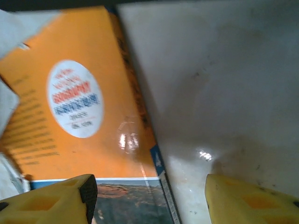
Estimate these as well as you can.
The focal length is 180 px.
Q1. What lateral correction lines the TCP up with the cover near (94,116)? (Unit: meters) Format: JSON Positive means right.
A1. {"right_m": -0.034}

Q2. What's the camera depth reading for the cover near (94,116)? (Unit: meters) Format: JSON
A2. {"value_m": 0.112}

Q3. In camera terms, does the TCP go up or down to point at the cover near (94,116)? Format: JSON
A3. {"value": "up"}

